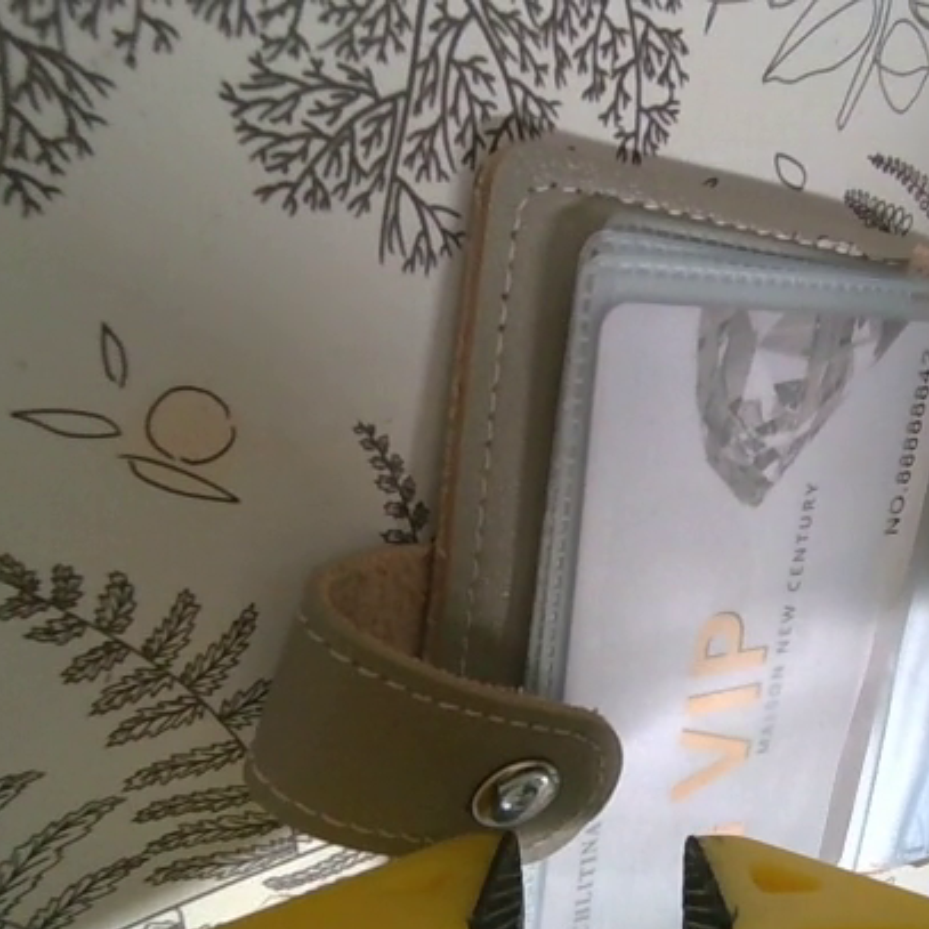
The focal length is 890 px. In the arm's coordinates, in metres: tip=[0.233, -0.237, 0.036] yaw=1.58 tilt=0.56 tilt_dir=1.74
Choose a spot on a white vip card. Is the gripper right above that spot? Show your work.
White vip card: at (763, 574)
Going straight down, the gripper lands at: (572, 839)
Error right in the picture ≈ 0.034 m
Error up in the picture ≈ 0.022 m
Picture right, in the arm's axes = (cos(yaw), sin(yaw)) = (cos(1.58), sin(1.58)) = (-0.009, 1.000)
Picture up, in the arm's axes = (-sin(yaw), cos(yaw)) = (-1.000, -0.009)
Move = error right × picture right + error up × picture up = 0.034 × (-0.009, 1.000) + 0.022 × (-1.000, -0.009) = (-0.022, 0.034) m
New position = tip + move = (0.233, -0.237) + (-0.022, 0.034) = (0.211, -0.203) m
Distance to move = √((-0.022)² + 0.034²) = 0.040 m
Lined up (within 0.02 m)? 0.040 ≥ 0.02, so no
